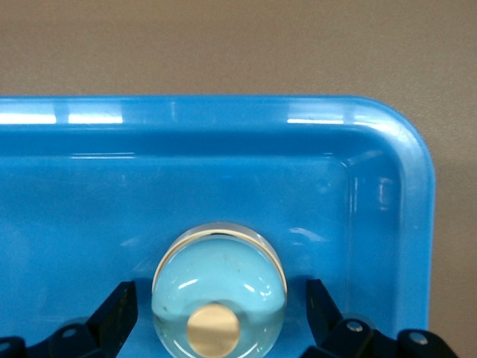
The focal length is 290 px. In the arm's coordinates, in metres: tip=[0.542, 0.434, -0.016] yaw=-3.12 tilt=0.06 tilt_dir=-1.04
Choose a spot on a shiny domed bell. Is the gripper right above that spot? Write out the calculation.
Shiny domed bell: pixel (220, 276)
Going straight down, the gripper lands at: (221, 285)
Gap right in the image ≈ 0.005 m
Gap up in the image ≈ 0.026 m
Image right, in the arm's axes = (cos(yaw), sin(yaw)) = (cos(-3.12), sin(-3.12)) = (-1.000, -0.022)
Image up, in the arm's axes = (-sin(yaw), cos(yaw)) = (0.022, -1.000)
Move = gap right * image right + gap up * image up = 0.005 * (-1.000, -0.022) + 0.026 * (0.022, -1.000) = (-0.004, -0.026) m
New position = tip + move = (0.542, 0.434) + (-0.004, -0.026) = (0.538, 0.408) m
Length of the move = sqrt((-0.004)^2 + (-0.026)^2) = 0.026 m
Lined up (within 0.02 m)? 0.026 >= 0.02, so no
